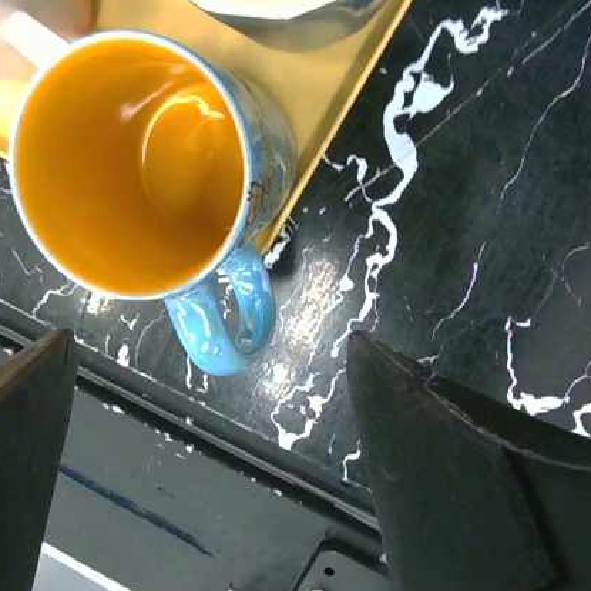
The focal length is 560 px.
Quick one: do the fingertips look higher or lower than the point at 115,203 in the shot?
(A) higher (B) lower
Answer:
B
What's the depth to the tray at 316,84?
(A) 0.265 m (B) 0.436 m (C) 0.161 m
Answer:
A
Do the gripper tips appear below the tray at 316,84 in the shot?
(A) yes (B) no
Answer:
A
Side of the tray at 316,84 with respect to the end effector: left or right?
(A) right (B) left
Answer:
A
